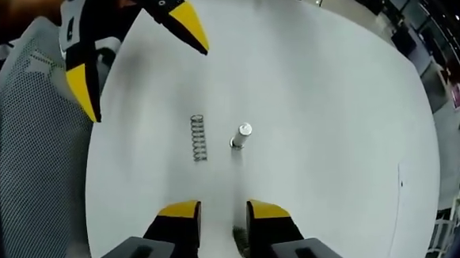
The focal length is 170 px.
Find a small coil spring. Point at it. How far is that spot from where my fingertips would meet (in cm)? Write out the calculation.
Where the fingertips would meet: pixel (223, 206), depth ≈ 12.5 cm
Small coil spring: pixel (199, 151), depth ≈ 19.1 cm
Ahead = object depth − fingertip depth = 19.1 − 12.5 = 6.6 cm
Right of the fingertips ≈ -2.5 cm
Down from the fingertips ≈ -3.7 cm
Straight-line distance = √(ahead² + right² + down²) = √(6.6² + (-2.5)² + (-3.7)²) = 8.0 cm
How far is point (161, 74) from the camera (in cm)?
22.3
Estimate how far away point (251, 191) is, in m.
0.179
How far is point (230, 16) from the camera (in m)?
0.270
